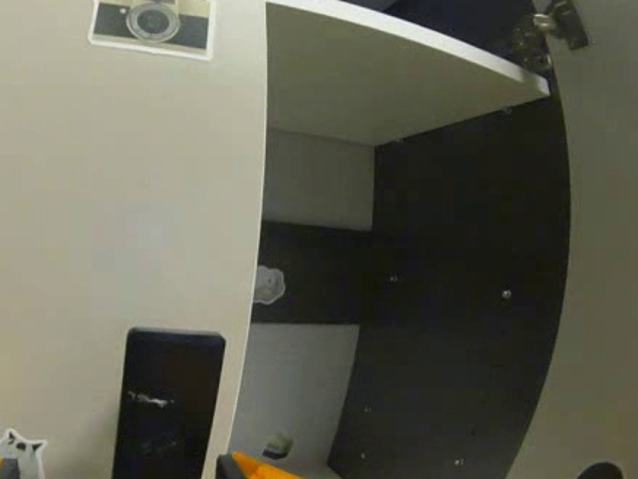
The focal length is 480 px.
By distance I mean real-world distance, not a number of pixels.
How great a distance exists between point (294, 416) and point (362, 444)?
0.094 m

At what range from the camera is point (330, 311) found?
511 millimetres

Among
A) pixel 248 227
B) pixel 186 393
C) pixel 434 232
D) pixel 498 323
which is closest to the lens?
pixel 186 393

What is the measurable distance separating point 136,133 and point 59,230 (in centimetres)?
4.7

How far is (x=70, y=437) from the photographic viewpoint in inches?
5.38

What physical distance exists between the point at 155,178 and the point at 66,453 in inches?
4.73

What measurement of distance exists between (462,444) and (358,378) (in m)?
0.184

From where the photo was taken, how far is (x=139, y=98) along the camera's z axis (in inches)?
5.94

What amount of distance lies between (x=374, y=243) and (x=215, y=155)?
15.34 inches

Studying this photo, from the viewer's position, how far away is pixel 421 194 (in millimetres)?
471

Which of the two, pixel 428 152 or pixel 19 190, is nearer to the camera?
pixel 19 190

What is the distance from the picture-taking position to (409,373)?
1.512ft

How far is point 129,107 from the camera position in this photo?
14.9cm

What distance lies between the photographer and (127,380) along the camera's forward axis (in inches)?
4.50

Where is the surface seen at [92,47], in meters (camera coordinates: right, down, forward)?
(-0.076, -0.082, 0.143)

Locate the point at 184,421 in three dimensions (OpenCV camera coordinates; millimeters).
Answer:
(-35, 60, 122)

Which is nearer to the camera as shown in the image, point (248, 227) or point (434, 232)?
point (248, 227)

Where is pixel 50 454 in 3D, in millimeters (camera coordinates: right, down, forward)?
(-89, 92, 133)

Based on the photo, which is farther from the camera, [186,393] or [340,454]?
[340,454]

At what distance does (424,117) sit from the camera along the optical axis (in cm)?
41.4

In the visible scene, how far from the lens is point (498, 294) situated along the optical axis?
368 mm

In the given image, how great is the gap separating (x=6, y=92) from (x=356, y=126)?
1.194 ft

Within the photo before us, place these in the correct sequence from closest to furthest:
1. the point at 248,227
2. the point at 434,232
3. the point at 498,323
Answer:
1. the point at 248,227
2. the point at 498,323
3. the point at 434,232
